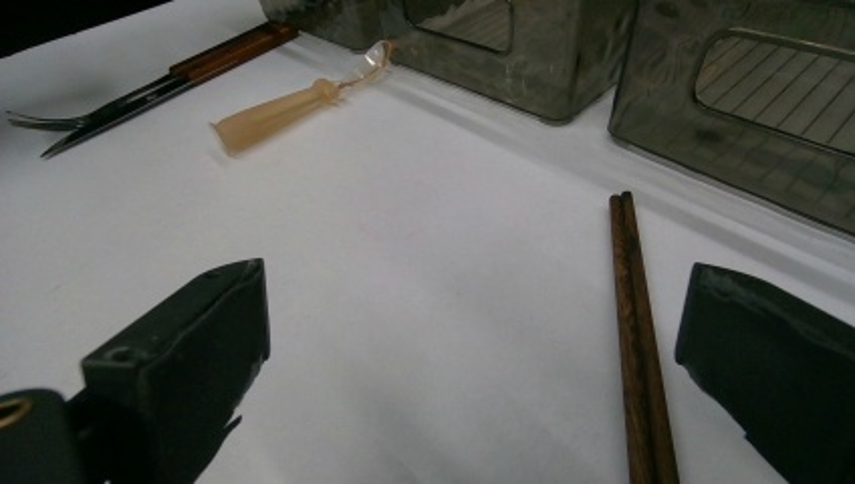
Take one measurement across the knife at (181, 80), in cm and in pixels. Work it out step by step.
Physical size ~ 18.8 cm
Edge pixels: (52, 129), (296, 38)
Size in the image = sqrt((296 - 52)**2 + (129 - 38)**2) = 260 px
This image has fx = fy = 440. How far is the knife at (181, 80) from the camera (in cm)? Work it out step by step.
Distance from the camera = focal length * physical size / size in the image = 440 * 18.8 / 260 = 31.8 cm
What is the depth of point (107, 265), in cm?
21.0
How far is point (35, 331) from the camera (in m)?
0.187
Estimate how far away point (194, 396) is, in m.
0.066
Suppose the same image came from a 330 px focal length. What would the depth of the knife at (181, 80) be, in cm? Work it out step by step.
Distance from the camera = focal length * physical size / size in the image = 330 * 18.8 / 260 = 23.9 cm
